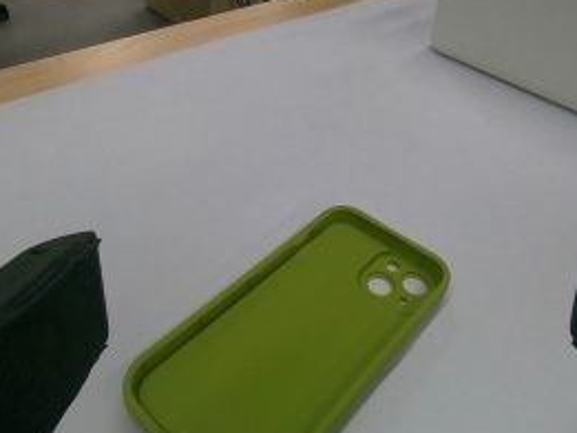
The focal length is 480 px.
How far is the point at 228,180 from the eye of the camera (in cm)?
30.0

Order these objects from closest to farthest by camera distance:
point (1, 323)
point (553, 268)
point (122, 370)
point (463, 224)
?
point (1, 323) < point (122, 370) < point (553, 268) < point (463, 224)

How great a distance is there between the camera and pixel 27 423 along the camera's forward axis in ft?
0.226

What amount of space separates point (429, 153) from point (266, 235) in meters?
0.140

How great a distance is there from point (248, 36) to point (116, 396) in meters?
0.360

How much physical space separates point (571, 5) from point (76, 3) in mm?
2143

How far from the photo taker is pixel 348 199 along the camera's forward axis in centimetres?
29.3

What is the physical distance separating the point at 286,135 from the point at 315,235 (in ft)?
0.341

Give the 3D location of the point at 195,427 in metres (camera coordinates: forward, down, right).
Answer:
(0.185, 0.082, -0.036)

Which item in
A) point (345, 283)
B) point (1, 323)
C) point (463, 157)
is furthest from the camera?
point (463, 157)

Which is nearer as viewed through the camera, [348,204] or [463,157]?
[348,204]

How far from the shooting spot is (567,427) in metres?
0.195

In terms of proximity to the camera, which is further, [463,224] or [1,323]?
[463,224]

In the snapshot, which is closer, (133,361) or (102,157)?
(133,361)

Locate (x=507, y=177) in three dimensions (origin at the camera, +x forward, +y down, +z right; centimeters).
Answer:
(31.9, -2.6, 14.6)

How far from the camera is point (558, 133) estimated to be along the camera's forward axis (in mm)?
365

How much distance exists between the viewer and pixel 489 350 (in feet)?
0.724

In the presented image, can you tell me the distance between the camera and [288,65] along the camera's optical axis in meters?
0.419

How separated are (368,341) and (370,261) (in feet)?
0.160

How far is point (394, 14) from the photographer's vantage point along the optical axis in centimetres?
52.3

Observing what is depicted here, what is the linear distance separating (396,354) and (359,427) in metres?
0.037

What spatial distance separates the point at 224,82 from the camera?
15.26 inches

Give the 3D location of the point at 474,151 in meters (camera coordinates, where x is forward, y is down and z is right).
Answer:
(0.340, -0.046, 0.132)
